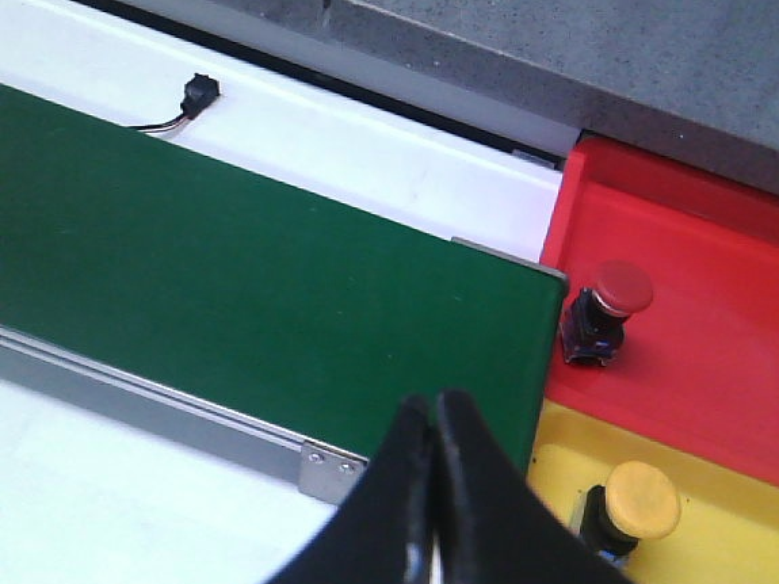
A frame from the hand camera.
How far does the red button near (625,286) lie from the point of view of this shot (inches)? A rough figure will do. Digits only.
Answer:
16
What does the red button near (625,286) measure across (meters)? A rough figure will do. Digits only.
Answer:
0.03
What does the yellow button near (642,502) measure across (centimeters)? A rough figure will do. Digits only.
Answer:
4
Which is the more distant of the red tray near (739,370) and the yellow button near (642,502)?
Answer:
red tray
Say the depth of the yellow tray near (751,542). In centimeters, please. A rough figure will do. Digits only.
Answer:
40
